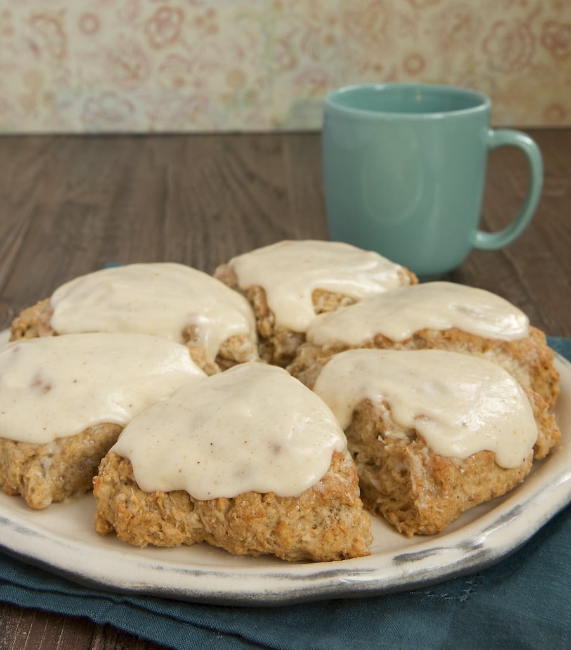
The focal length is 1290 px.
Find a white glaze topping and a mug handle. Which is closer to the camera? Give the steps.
White glaze topping: at (235, 437), depth ≈ 45.5 cm
Mug handle: at (532, 188), depth ≈ 69.7 cm
Depths: 45.5 < 69.7
Closer to the camera: white glaze topping
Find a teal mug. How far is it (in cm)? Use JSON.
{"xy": [415, 172], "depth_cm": 66.4}
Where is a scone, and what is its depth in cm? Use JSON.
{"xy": [236, 472], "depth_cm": 45.0}
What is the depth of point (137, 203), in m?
0.85
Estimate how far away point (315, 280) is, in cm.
54.6
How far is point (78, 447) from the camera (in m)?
0.47
